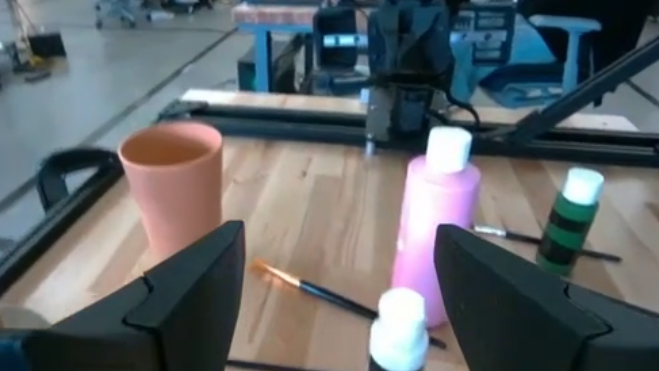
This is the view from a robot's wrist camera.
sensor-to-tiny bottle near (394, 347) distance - 251 millimeters.
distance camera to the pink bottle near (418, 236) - 316 millimeters.
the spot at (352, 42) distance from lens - 440 millimeters.
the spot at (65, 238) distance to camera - 441 millimeters.
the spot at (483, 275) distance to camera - 84 millimeters.
